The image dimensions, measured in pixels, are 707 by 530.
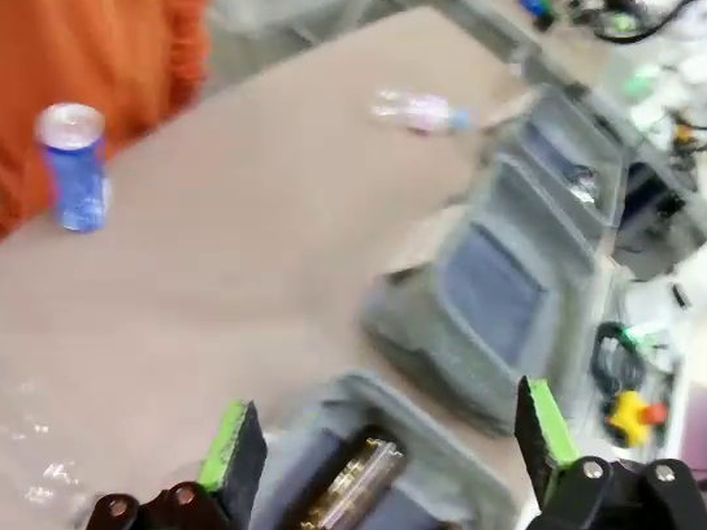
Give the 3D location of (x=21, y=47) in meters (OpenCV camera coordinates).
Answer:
(-0.282, -0.186, 0.298)

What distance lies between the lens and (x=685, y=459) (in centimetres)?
70.9

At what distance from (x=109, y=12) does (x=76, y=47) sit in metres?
0.046

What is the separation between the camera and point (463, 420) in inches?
19.10

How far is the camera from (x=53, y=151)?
1.024 feet

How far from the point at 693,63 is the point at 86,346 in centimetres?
194.5

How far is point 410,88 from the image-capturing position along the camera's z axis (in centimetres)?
74.5

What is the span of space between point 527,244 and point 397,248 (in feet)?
0.661

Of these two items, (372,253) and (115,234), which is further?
(372,253)

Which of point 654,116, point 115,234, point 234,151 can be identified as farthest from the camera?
point 654,116

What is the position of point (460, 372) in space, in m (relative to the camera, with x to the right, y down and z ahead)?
(0.101, 0.101, 0.430)

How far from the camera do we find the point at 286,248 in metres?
0.504

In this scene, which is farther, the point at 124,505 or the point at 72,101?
the point at 72,101

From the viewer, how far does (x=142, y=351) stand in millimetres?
391

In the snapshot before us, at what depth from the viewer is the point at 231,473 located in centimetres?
10.9

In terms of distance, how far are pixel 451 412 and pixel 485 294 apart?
16.9cm

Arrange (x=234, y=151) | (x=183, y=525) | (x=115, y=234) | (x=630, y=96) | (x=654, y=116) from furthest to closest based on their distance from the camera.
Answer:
(x=630, y=96) > (x=654, y=116) > (x=234, y=151) > (x=115, y=234) > (x=183, y=525)

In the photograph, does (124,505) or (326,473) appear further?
(326,473)

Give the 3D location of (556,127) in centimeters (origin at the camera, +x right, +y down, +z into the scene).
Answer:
(40.5, -27.7, 85.7)

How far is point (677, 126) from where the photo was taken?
5.428 feet

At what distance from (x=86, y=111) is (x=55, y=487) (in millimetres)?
314

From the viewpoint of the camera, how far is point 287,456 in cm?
39.3

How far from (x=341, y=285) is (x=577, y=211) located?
0.400 metres
